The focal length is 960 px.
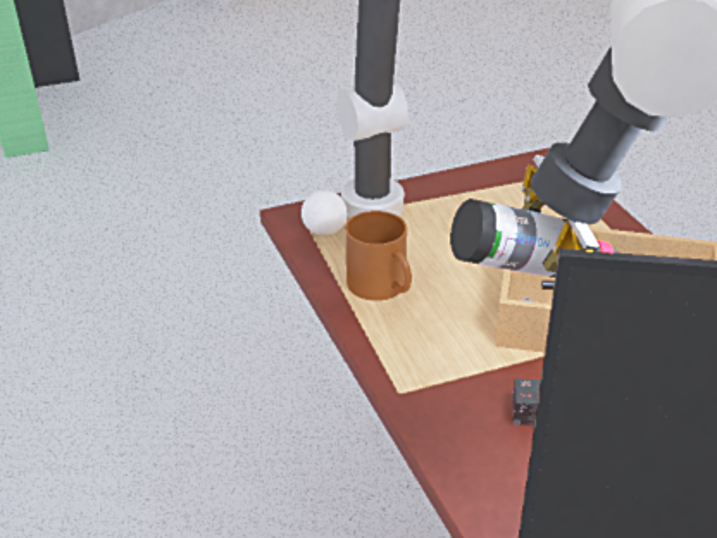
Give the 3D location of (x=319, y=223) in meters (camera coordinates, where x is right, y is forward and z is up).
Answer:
(-0.056, 1.447, 0.067)

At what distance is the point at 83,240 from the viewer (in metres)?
2.601

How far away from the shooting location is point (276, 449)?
1990 millimetres

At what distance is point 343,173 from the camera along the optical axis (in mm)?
2870

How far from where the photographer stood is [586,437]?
2.408ft

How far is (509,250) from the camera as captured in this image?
0.850 m

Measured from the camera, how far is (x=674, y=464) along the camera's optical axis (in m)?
0.739

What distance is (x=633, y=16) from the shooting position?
0.712 metres

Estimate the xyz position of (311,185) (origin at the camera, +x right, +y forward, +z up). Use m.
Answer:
(-0.133, 2.816, 0.240)

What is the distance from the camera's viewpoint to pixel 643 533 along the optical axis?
2.601 feet

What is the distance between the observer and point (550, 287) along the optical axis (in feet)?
4.456

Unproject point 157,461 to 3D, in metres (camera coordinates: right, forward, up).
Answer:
(-0.401, 1.972, -0.388)
